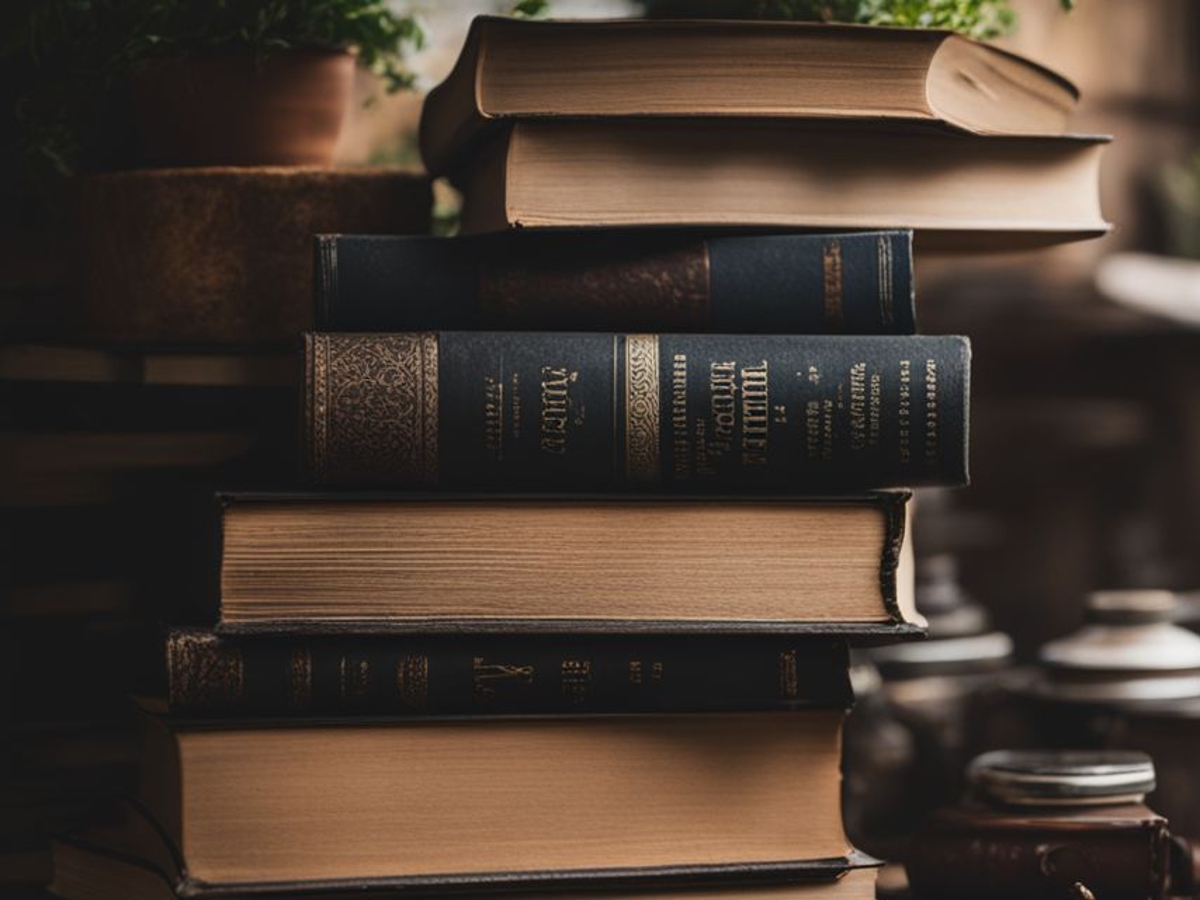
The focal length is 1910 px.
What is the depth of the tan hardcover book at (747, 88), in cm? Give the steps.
Edges: (419, 121), (1063, 76)
Physical span ≈ 31.0 cm
Apparent span = √((1063 - 419)² + (121 - 76)²) = 646 px
Distance = focal length × physical span / apparent span = 1910 × 31.0 / 646 = 91.7 cm
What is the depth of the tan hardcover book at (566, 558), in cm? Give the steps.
Edges: (219, 563), (913, 563)
Physical span ≈ 32.0 cm
Apparent span = 913 - 219 = 694 px
Distance = focal length × physical span / apparent span = 1910 × 32.0 / 694 = 88.1 cm
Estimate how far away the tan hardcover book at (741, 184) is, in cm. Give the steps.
Edges: (461, 168), (1099, 196)
Physical span ≈ 31.7 cm
Apparent span = √((1099 - 461)² + (196 - 168)²) = 639 px
Distance = focal length × physical span / apparent span = 1910 × 31.7 / 639 = 94.8 cm
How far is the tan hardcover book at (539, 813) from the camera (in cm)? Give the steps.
Edges: (150, 809), (843, 796)
Physical span ≈ 31.7 cm
Apparent span = √((843 - 150)² + (809 - 796)²) = 693 px
Distance = focal length × physical span / apparent span = 1910 × 31.7 / 693 = 87.4 cm
